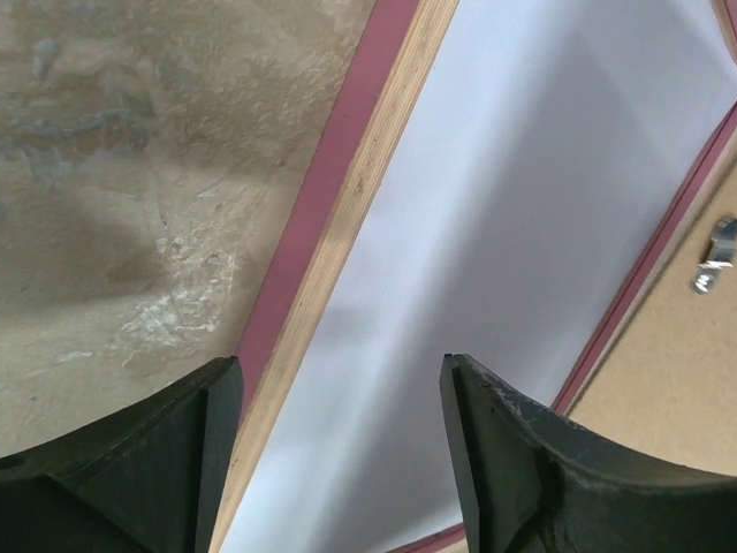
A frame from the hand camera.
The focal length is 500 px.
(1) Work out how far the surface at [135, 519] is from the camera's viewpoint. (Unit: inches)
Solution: 3.1 in
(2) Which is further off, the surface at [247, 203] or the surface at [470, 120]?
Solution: the surface at [470, 120]
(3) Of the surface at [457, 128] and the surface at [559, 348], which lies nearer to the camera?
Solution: the surface at [457, 128]
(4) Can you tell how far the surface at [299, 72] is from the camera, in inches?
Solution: 6.1 in
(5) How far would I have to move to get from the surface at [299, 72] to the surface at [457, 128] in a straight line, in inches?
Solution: 3.2 in
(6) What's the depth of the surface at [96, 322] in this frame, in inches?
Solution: 5.9 in
